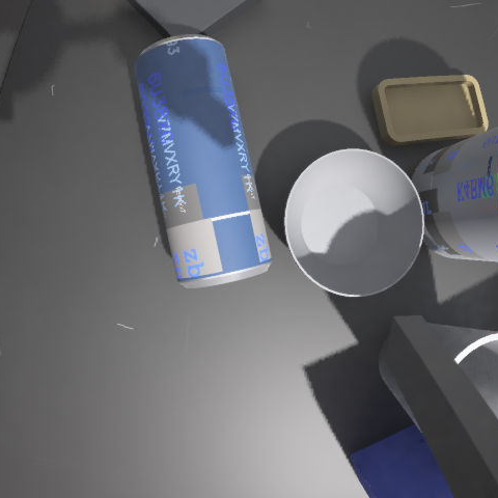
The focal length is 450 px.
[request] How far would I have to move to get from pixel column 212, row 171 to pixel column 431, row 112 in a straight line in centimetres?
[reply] 16
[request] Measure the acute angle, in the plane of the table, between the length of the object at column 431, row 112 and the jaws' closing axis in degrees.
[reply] 10
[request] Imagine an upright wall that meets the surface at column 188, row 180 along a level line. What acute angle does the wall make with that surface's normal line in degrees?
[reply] 19
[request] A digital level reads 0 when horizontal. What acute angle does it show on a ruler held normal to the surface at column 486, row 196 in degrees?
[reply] 0
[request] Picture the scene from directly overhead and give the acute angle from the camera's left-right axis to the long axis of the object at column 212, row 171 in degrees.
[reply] 78
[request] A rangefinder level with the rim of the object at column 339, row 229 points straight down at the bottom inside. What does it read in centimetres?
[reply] 3
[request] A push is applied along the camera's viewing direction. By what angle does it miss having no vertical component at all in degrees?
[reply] 85
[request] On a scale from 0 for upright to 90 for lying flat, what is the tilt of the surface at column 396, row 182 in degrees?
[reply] 14
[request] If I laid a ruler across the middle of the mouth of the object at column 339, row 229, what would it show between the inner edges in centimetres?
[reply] 8
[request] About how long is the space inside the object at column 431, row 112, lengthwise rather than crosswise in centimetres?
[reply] 7
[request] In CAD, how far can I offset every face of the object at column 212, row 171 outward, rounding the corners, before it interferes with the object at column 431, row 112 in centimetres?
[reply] 9
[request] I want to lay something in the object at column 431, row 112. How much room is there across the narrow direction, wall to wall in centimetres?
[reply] 3
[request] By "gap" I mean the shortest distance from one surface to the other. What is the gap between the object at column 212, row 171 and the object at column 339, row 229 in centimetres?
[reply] 1
